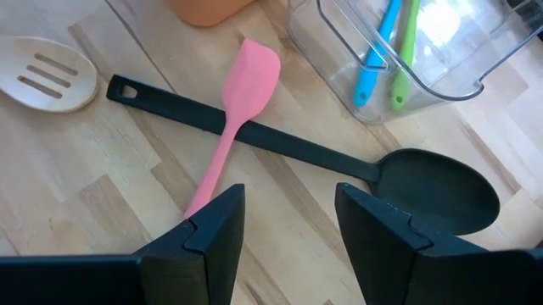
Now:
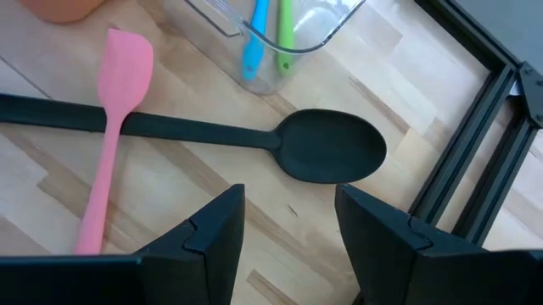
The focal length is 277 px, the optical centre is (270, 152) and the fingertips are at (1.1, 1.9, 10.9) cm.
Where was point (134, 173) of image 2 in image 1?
[234, 177]
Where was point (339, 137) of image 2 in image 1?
[445, 185]
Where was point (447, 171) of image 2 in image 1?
out of view
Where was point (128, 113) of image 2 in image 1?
[245, 121]
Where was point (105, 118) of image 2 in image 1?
[224, 121]
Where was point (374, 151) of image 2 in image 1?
[483, 207]
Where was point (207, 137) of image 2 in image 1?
[311, 157]
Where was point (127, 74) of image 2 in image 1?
[254, 84]
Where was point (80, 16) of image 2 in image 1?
[215, 22]
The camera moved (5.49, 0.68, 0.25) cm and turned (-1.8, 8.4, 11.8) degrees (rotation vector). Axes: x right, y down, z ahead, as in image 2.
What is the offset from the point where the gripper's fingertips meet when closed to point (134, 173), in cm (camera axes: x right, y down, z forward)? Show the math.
Match in image 1: (234, 177)
Lens distortion: small
Corrected for the turn = (234, 177) rotated by (1.8, -8.4, -11.8) degrees = (197, 180)
Disparity in x = 197 − 134 = 63 px
Pixels from centre = 197 − 270 = -73 px
Depth = (focal length × move right − pixels from centre × move ahead) ÷ disparity = (277 × 5.49 − (-73) × 0.25) ÷ 63 = (1520.73 − (-18.25)) ÷ 63 = 1538.98 ÷ 63 = 24.4 cm
Right of the camera = (x − centre x) × depth ÷ focal length = (134 − 270) × 24.4 ÷ 277 = -12.0 cm
Down from the camera = (y − centre y) × depth ÷ focal length = (173 − 152) × 24.4 ÷ 277 = 1.8 cm
From the fingertips = (right, down, depth) − fingertips = (-12.0, 1.8, 24.4) − (1.1, 1.9, 10.9) = (-13.1, -0.1, 13.5) cm
Is that point where the fingertips would close? no
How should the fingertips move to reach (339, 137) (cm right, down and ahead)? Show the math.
Match in image 1: (445, 185)
Lens distortion: small
Corrected for the turn = (445, 185) rotated by (1.8, -8.4, -11.8) degrees = (395, 144)
Disparity in x = 395 − 339 = 56 px
Pixels from centre = 395 − 270 = 125 px
Depth = (focal length × move right − pixels from centre × move ahead) ÷ disparity = (277 × 5.49 − 125 × 0.25) ÷ 56 = (1520.73 − 31.25) ÷ 56 = 1489.48 ÷ 56 = 26.6 cm
Right of the camera = (x − centre x) × depth ÷ focal length = (339 − 270) × 26.6 ÷ 277 = 6.6 cm
Down from the camera = (y − centre y) × depth ÷ focal length = (137 − 152) × 26.6 ÷ 277 = -1.4 cm
From the fingertips = (right, down, depth) − fingertips = (6.6, -1.4, 26.6) − (1.1, 1.9, 10.9) = (5.5, -3.3, 15.7) cm
Is that point where the fingertips would close? no
